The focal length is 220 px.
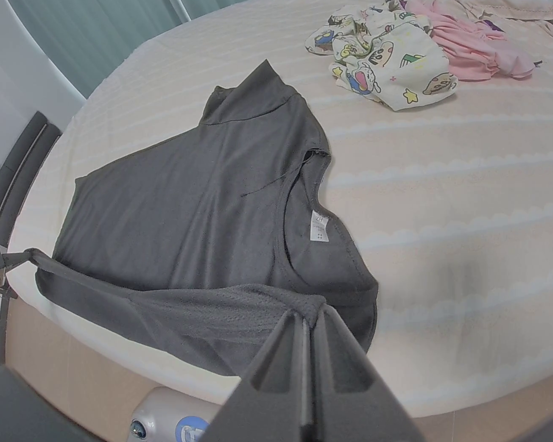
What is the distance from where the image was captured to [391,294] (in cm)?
18.5

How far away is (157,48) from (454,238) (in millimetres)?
1277

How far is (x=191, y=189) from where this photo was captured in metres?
0.308

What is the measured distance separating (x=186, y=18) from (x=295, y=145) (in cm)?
168.0

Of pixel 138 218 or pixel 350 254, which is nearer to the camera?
pixel 350 254

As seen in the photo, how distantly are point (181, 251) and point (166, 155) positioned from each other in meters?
0.192

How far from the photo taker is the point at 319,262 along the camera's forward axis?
216mm

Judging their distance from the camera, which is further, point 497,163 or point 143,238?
point 143,238

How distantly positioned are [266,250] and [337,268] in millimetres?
79

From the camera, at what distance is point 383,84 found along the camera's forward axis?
233 mm

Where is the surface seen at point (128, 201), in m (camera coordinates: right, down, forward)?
(-0.259, -0.027, 0.348)

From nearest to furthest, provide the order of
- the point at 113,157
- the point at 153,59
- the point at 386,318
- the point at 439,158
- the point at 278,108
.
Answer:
the point at 386,318 → the point at 439,158 → the point at 278,108 → the point at 113,157 → the point at 153,59

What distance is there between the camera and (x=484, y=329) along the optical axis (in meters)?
0.141

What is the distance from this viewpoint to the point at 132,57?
35.88 inches

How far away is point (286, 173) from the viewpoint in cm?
26.8

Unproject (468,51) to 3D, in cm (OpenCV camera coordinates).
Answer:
(29.9, -26.2, 20.2)

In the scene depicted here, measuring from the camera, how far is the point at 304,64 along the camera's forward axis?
36.5 centimetres

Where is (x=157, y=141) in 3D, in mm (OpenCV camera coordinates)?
(-245, -153, 404)

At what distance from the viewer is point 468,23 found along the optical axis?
0.638 ft

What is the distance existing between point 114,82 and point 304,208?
1144 mm

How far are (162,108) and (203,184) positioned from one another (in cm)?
32.3

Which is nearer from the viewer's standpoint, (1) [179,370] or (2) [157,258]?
(1) [179,370]

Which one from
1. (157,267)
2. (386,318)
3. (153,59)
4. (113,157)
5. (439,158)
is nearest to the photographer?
(386,318)
